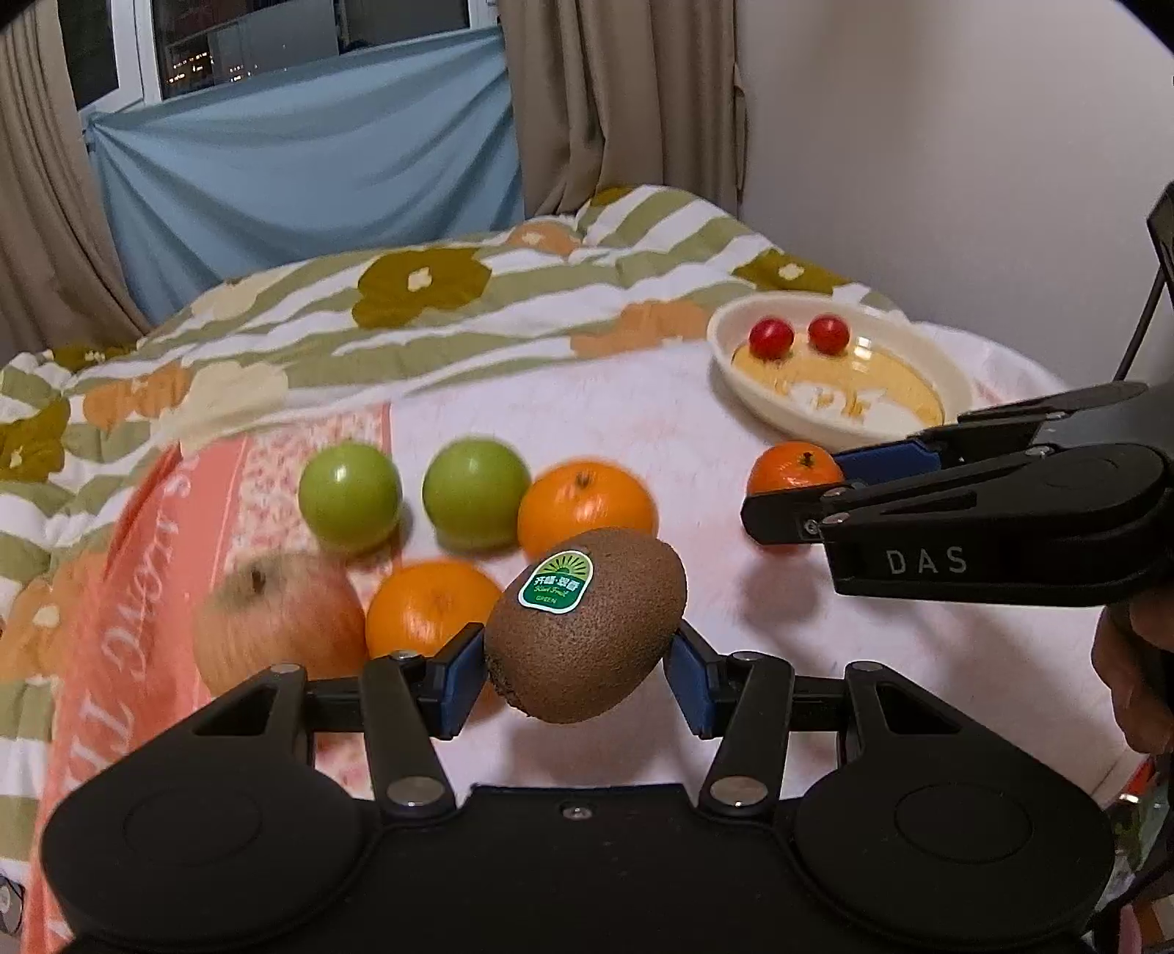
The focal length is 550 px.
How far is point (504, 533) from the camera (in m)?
0.25
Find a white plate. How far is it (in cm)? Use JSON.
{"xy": [731, 323], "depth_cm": 37.7}
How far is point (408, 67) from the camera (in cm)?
101.6
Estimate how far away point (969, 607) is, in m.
0.22
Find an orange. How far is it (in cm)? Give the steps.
Position in the image: (577, 498)
Edge pixels: (518, 517), (646, 490)
Apparent size = √((646 − 518)² + (517 − 490)²) = 131 px
Real size ≈ 5.5 cm
Distance = focal length × real size / apparent size = 550 × 5.5 / 131 = 23.1 cm
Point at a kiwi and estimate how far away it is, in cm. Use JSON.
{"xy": [560, 664], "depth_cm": 12.4}
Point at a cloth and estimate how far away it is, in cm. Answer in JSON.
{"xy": [625, 91], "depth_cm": 101.8}
